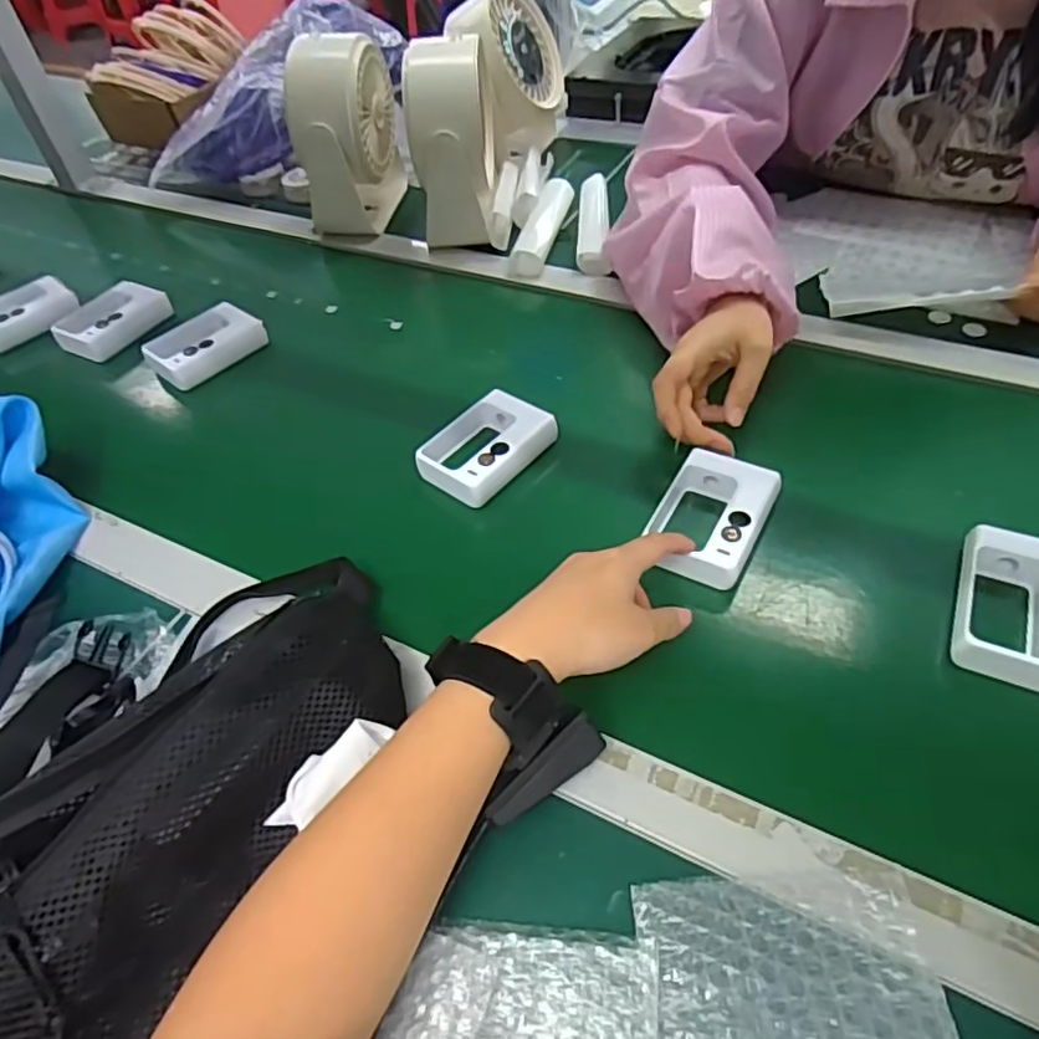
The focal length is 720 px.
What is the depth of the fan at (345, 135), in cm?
78.9
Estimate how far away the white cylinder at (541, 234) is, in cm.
78.0
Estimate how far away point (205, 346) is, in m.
0.671
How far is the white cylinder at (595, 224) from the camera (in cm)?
77.0
